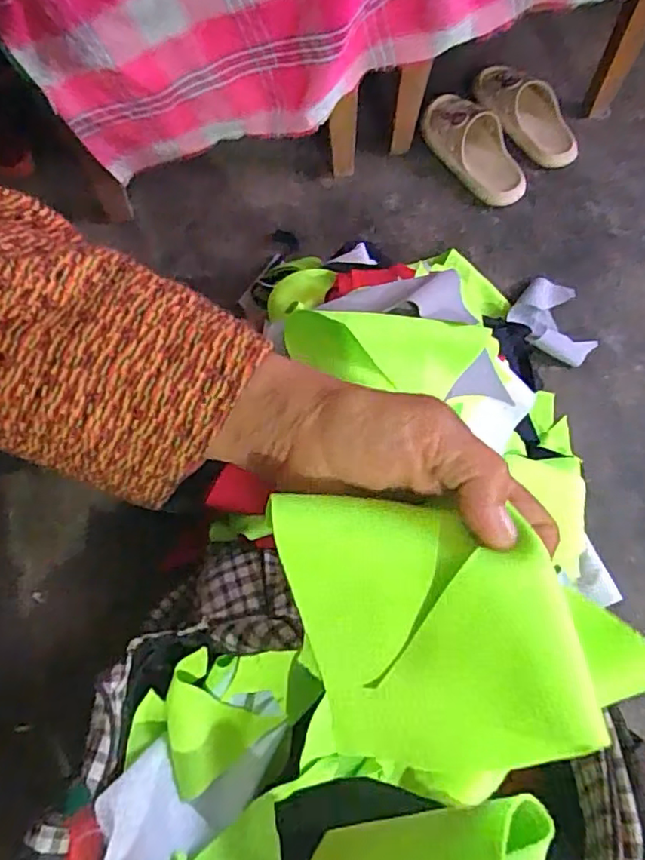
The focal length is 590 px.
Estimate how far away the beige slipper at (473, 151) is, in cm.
93.9
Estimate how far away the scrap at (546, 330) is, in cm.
82.5
